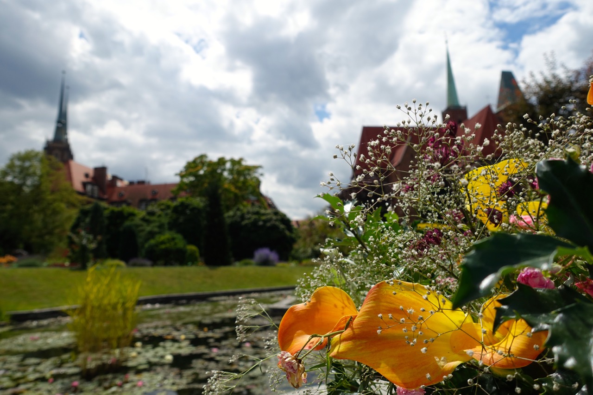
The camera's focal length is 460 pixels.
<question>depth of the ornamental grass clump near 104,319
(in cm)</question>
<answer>436.0 centimeters</answer>
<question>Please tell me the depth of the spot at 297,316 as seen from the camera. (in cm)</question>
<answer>105.3 centimeters</answer>
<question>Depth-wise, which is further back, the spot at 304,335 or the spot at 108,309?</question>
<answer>the spot at 108,309</answer>
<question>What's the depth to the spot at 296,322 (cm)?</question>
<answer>104.9 centimeters</answer>
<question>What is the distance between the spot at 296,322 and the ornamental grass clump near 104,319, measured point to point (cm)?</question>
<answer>387.6 centimeters</answer>
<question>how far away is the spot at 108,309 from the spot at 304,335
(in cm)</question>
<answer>380.1 centimeters</answer>
